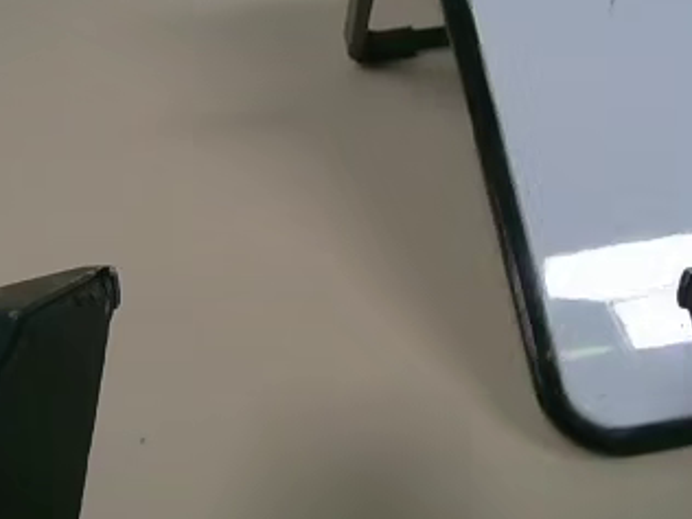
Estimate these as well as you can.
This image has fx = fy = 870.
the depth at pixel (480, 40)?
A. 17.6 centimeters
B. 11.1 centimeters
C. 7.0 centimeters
A
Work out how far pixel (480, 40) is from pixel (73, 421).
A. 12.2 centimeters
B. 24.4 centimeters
A
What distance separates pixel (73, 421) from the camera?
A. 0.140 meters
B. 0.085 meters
B
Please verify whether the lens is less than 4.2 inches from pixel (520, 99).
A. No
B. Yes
A
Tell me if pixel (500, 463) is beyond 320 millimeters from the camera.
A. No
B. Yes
A
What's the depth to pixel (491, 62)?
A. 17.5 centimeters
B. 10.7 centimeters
A
